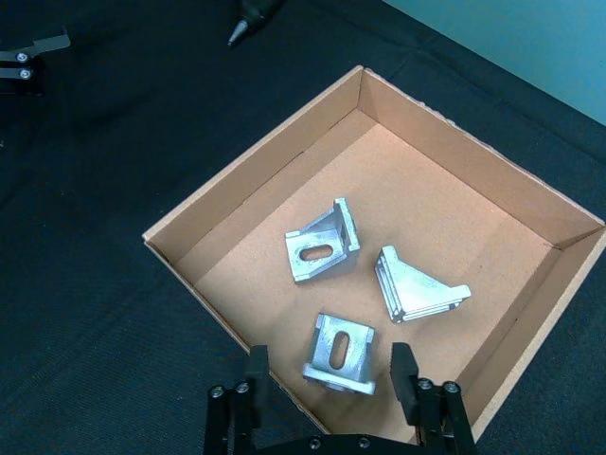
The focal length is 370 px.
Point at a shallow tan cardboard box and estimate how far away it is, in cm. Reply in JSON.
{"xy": [430, 191], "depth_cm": 27.6}
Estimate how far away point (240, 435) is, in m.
0.12
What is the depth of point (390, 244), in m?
0.26
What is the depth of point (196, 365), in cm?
22.4
